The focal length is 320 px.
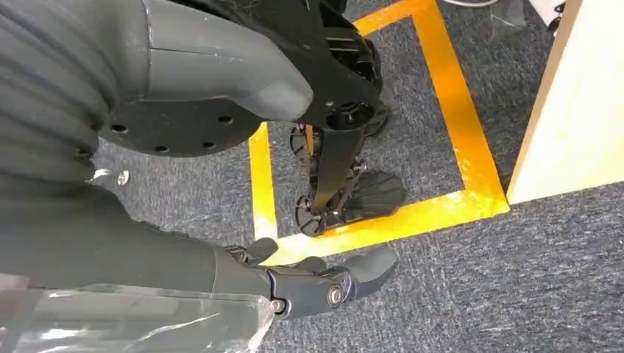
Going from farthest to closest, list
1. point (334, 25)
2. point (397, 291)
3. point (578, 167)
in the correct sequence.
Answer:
point (397, 291), point (578, 167), point (334, 25)

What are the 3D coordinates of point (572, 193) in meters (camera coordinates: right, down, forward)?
(0.517, 0.028, 0.626)

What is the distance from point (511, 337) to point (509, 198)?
26.6 cm

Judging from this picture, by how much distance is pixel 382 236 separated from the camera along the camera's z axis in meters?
0.760

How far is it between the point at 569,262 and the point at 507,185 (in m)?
0.179

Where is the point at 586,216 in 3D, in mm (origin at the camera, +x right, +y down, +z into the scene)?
(527, 73, 604)

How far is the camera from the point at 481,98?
2.523 ft

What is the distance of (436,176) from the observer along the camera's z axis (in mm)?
751

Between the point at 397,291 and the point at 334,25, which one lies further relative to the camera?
the point at 397,291

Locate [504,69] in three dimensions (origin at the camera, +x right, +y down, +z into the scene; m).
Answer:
(0.468, -0.267, 0.770)

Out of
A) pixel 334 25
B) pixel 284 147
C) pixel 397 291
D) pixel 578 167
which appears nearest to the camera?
pixel 334 25

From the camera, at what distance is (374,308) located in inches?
28.23

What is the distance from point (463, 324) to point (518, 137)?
1.387 ft

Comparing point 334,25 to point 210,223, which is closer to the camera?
point 334,25

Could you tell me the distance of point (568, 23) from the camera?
0.233 meters

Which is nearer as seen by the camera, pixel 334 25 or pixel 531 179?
pixel 334 25

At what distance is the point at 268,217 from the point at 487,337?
59.4cm

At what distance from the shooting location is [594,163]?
495 millimetres

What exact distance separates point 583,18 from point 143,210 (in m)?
1.248

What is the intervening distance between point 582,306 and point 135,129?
749mm

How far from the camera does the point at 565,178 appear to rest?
54.7 cm

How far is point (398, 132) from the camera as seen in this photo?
0.830 m

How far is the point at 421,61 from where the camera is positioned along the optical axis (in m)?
0.873
